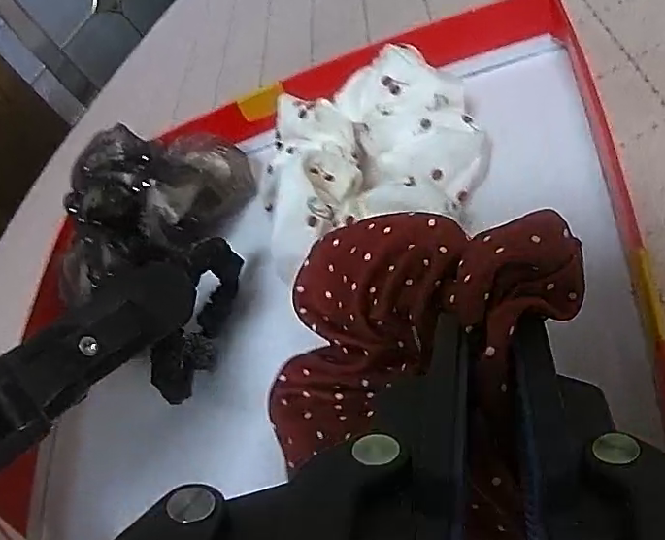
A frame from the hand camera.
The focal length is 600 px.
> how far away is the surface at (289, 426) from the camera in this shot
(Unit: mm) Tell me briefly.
Looks like 147 mm.
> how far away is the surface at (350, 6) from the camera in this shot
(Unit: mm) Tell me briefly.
Looks like 325 mm.
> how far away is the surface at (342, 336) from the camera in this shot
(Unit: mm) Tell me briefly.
Looks like 149 mm.
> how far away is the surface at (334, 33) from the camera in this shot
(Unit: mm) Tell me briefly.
Looks like 317 mm.
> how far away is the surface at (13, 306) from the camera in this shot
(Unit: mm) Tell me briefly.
Looks like 374 mm.
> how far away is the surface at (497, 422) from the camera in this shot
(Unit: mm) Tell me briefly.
Looks like 109 mm.
